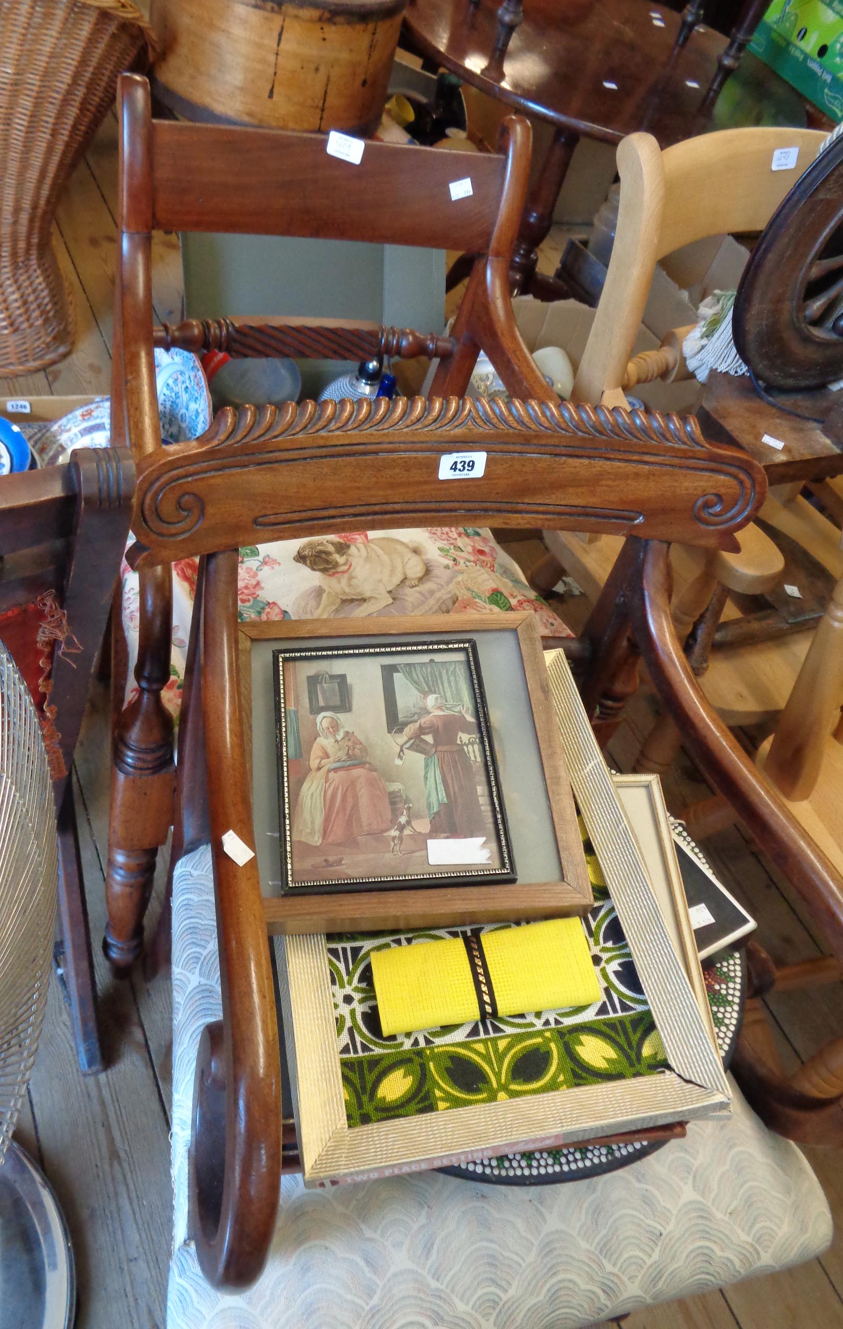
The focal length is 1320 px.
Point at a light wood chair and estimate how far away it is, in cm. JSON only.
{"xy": [603, 372], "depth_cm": 143.2}
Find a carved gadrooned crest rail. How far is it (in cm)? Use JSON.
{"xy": [410, 488], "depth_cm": 100.5}
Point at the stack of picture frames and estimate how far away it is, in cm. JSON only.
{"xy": [459, 853], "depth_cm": 99.0}
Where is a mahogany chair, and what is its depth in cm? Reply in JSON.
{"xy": [277, 208], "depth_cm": 131.4}
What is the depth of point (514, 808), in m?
1.02
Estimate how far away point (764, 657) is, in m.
1.69
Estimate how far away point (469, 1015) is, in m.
0.96
